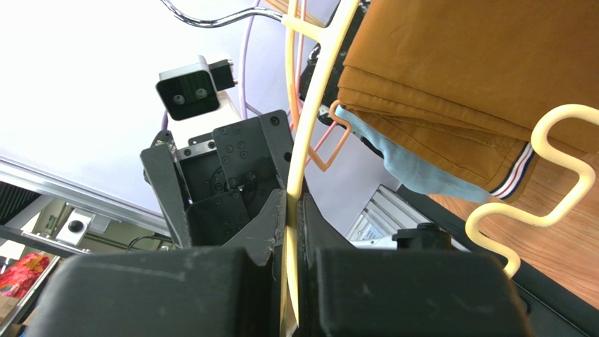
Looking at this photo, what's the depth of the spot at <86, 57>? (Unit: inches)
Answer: 20.2 in.
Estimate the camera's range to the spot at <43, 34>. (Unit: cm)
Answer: 48.9 cm.
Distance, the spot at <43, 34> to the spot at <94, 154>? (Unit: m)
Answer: 0.209 m.
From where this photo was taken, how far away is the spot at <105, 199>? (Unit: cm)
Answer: 58.7 cm.
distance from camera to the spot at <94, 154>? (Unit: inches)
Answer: 22.1 in.
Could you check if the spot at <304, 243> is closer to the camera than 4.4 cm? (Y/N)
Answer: N.
